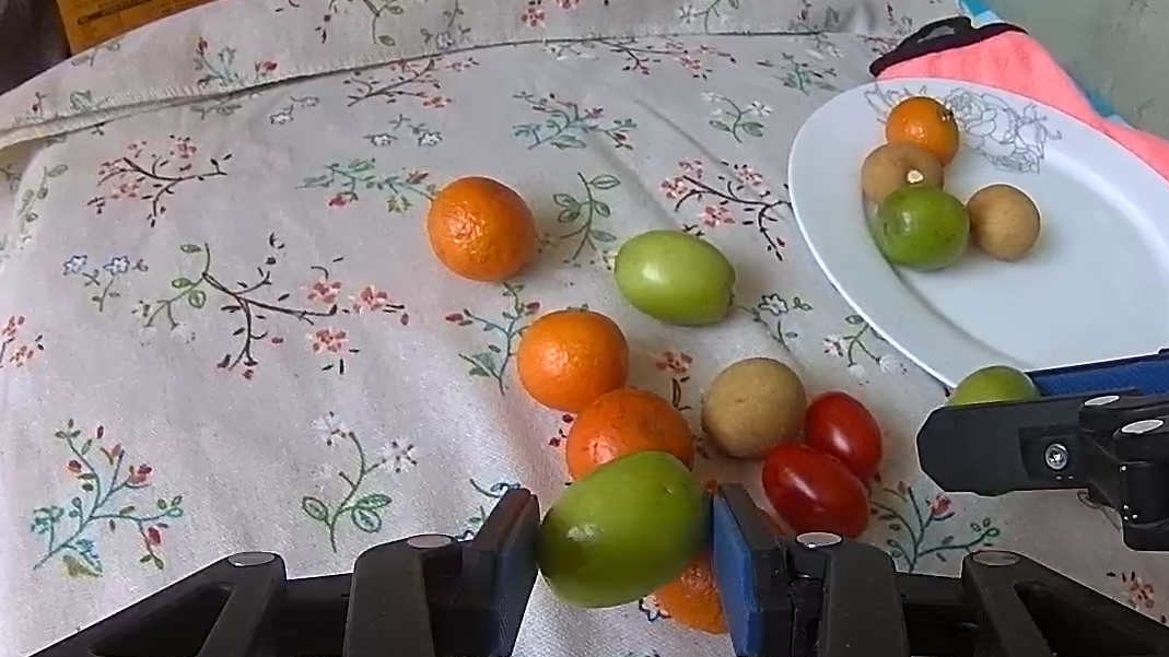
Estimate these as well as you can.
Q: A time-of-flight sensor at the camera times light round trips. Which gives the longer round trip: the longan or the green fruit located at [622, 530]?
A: the longan
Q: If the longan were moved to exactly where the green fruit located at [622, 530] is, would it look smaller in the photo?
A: no
